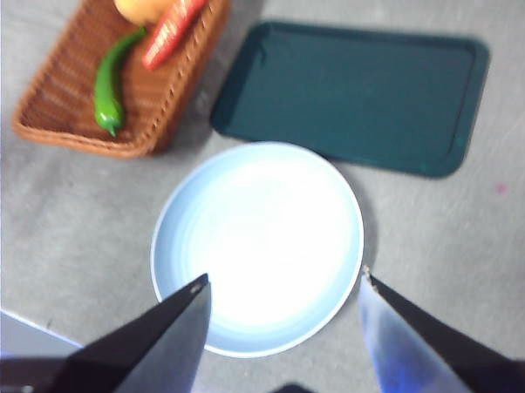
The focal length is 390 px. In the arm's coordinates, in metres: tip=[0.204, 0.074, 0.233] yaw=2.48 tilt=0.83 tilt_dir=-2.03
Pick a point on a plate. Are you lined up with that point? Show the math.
Plate: at (264, 218)
Spot straight below the gripper: (342, 359)
Gap right in the picture ≈ -0.067 m
Gap up in the picture ≈ 0.127 m
Picture right, in the arm's axes = (cos(yaw), sin(yaw)) = (cos(2.48), sin(2.48)) = (-0.789, 0.614)
Picture up, in the arm's axes = (-sin(yaw), cos(yaw)) = (-0.614, -0.789)
Move = gap right × picture right + gap up × picture up = -0.067 × (-0.789, 0.614) + 0.127 × (-0.614, -0.789) = (-0.025, -0.141) m
New position = tip + move = (0.204, 0.074) + (-0.025, -0.141) = (0.179, -0.067) m
Length of the move = √((-0.025)² + (-0.141)²) = 0.143 m
Lined up (within 0.02 m)? 0.143 ≥ 0.02, so no
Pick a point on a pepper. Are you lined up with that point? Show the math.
Pepper: at (109, 109)
Spot straight below the gripper: (342, 359)
Gap right in the picture ≈ -0.243 m
Gap up in the picture ≈ 0.262 m
Picture right, in the arm's axes = (cos(yaw), sin(yaw)) = (cos(2.48), sin(2.48)) = (-0.789, 0.614)
Picture up, in the arm's axes = (-sin(yaw), cos(yaw)) = (-0.614, -0.789)
Move = gap right × picture right + gap up × picture up = -0.243 × (-0.789, 0.614) + 0.262 × (-0.614, -0.789) = (0.031, -0.356) m
New position = tip + move = (0.204, 0.074) + (0.031, -0.356) = (0.235, -0.282) m
Length of the move = √(0.031² + (-0.356)²) = 0.357 m
Lined up (within 0.02 m)? 0.357 ≥ 0.02, so no
